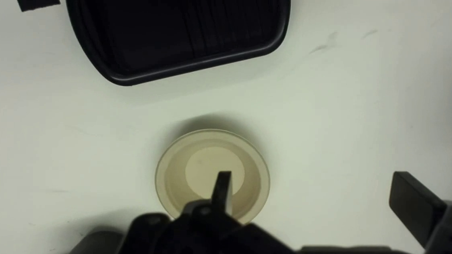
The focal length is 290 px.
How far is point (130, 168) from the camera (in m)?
0.43
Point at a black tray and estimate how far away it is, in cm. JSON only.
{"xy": [150, 40], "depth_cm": 37.6}
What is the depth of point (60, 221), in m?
0.46
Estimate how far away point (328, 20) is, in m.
0.38
